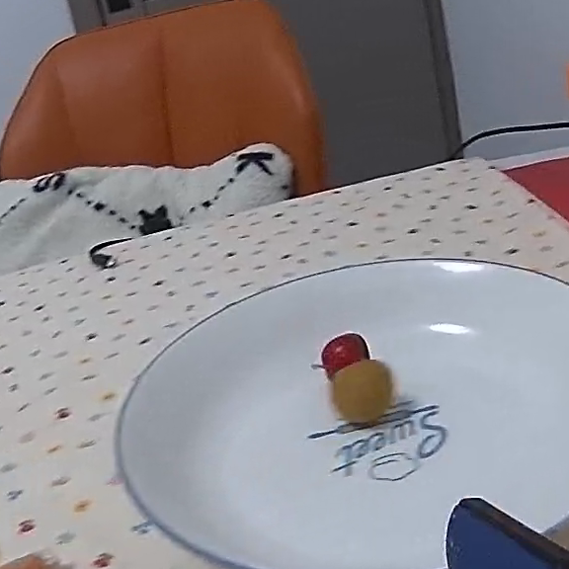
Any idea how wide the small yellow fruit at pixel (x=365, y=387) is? 2.6 cm
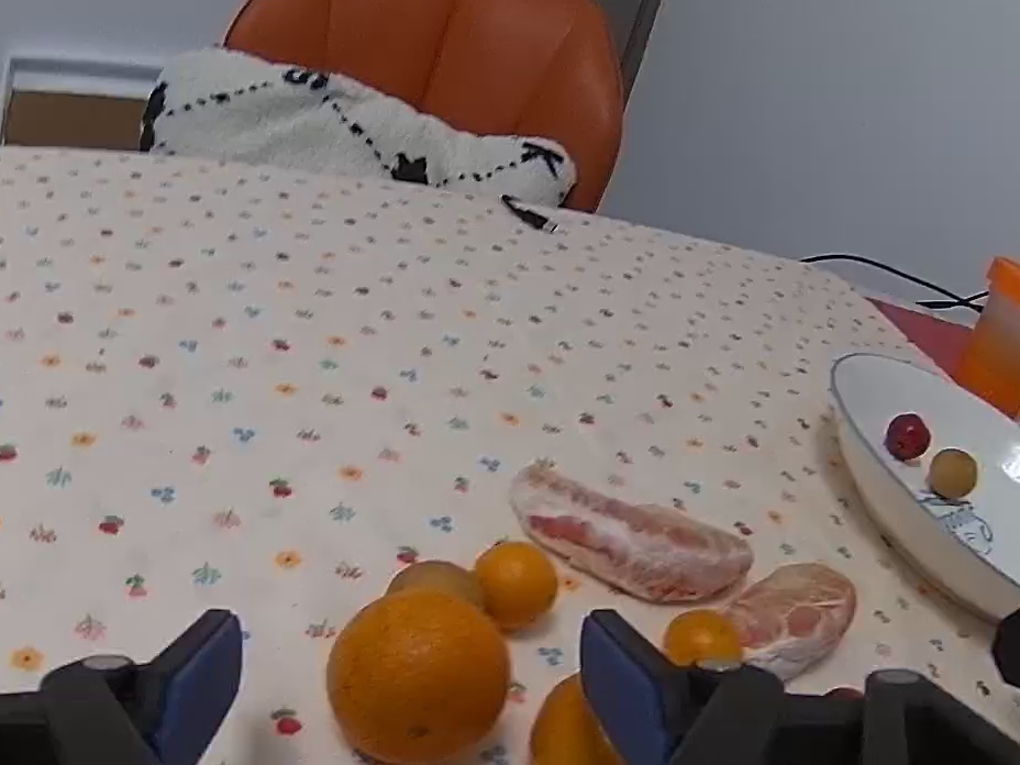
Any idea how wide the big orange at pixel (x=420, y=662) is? 4.1 cm
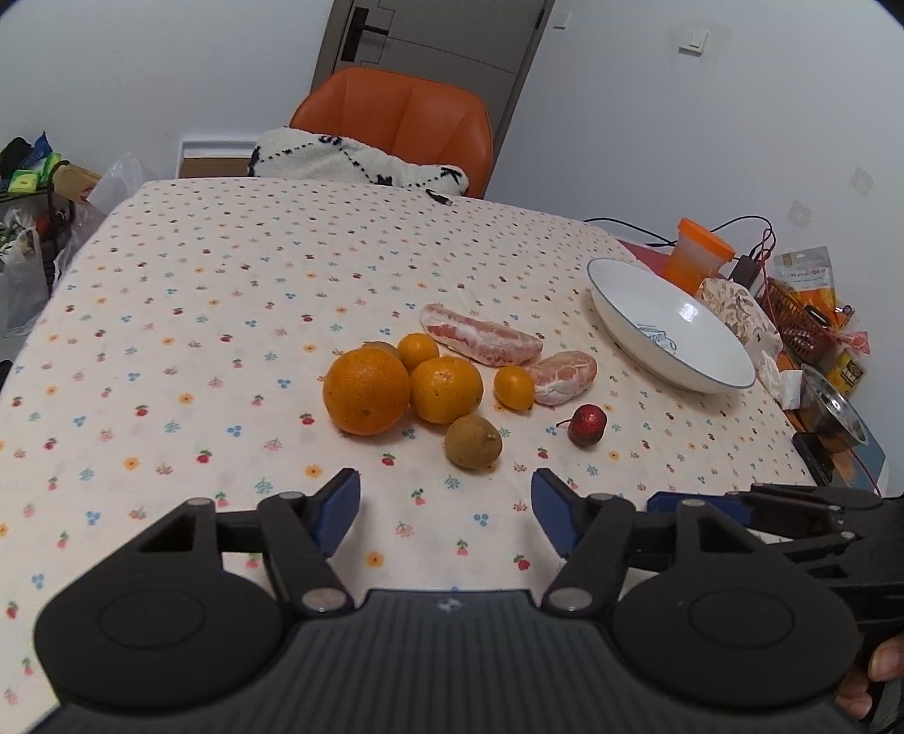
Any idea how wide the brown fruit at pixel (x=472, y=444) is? 2.7 cm
